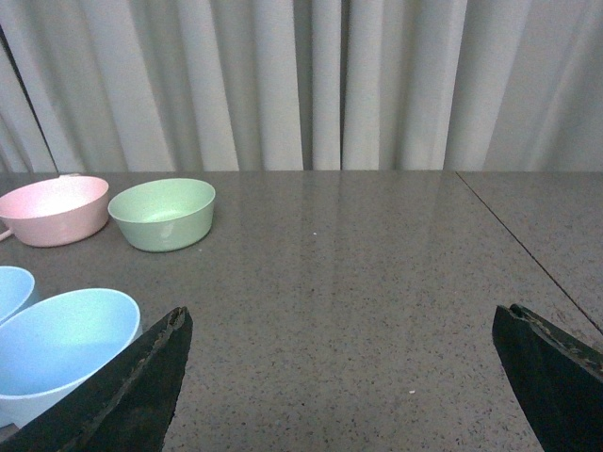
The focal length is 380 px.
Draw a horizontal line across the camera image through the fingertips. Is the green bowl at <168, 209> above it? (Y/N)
Y
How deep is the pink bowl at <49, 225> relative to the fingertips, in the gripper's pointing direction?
27.2 cm
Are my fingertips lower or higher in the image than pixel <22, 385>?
higher
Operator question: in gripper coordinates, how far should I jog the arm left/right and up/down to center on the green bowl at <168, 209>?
18.2 cm left, 14.9 cm down
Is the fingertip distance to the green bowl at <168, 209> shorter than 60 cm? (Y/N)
Y
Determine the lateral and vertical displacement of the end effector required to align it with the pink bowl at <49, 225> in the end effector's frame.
28.1 cm left, 12.6 cm down
